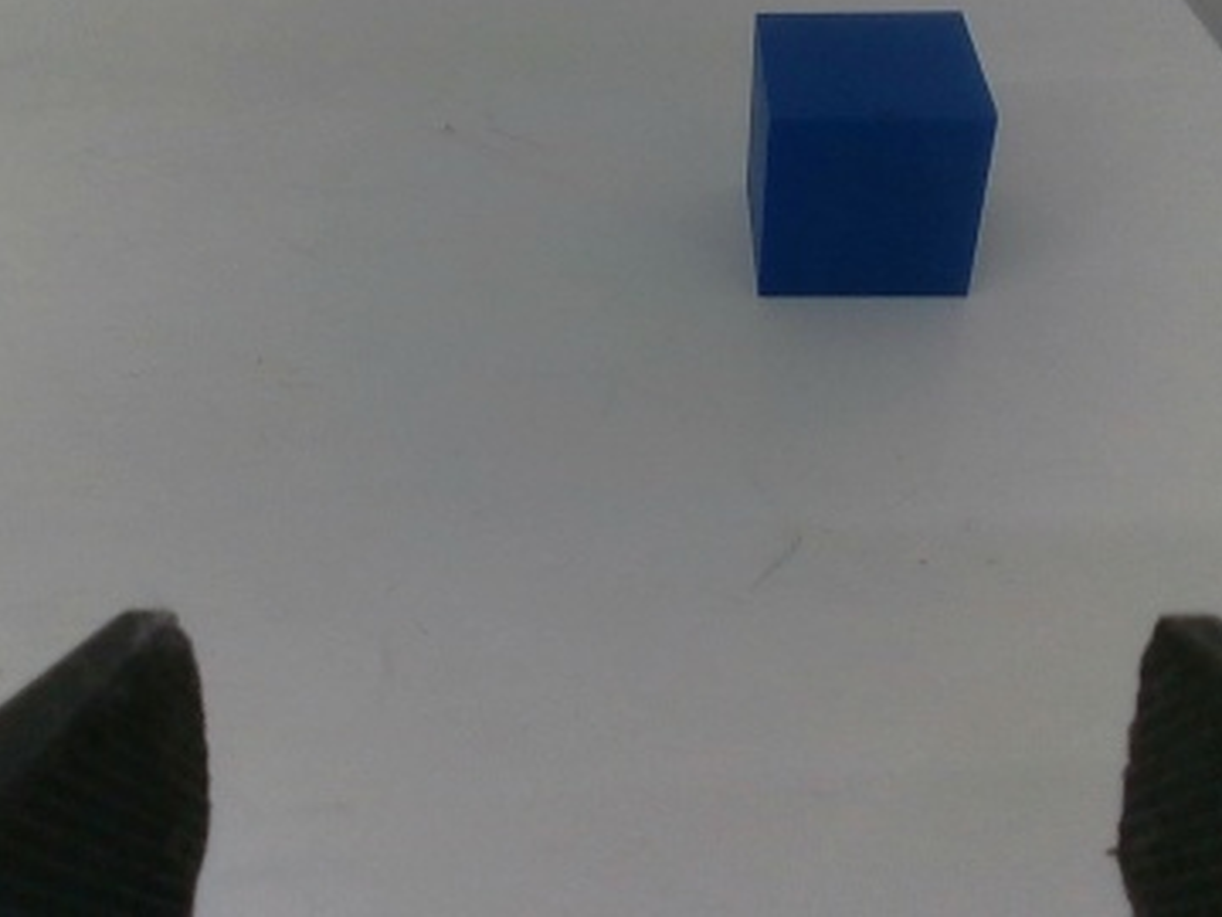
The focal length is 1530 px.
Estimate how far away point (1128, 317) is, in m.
0.364
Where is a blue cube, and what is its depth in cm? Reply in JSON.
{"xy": [870, 154], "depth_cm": 34.6}
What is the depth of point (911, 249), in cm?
36.3
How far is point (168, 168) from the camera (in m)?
0.421
